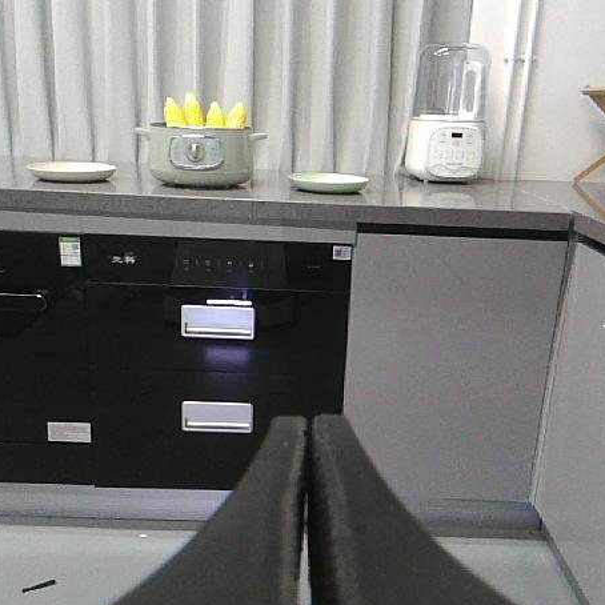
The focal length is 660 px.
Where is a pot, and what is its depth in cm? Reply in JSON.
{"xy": [188, 156], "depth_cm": 146.3}
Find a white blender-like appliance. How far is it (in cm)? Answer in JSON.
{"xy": [447, 132], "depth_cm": 178.1}
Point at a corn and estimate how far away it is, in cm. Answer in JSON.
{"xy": [215, 113], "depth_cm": 163.3}
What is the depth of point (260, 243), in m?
1.441
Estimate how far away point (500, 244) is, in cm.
144.3
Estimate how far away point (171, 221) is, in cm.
142.3
